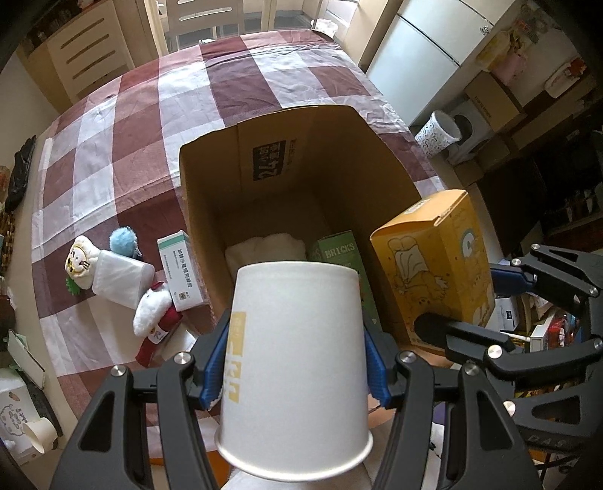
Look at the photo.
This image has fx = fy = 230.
pixel (x=192, y=299) depth from viewpoint: 9.6 inches
Euclidean distance pixel (x=139, y=369) to pixel (x=332, y=336): 12.3 inches
pixel (x=169, y=166) to pixel (x=303, y=320) straight line: 13.0 inches
pixel (x=419, y=248) depth from viewpoint: 4.3 inches
pixel (x=332, y=336) camera depth: 3.1 inches
pixel (x=169, y=166)-pixel (x=139, y=369) closer to camera: pixel (x=139, y=369)
pixel (x=424, y=164) distance from pixel (x=192, y=299): 17.4 inches
measured depth of pixel (x=424, y=164): 14.6 inches
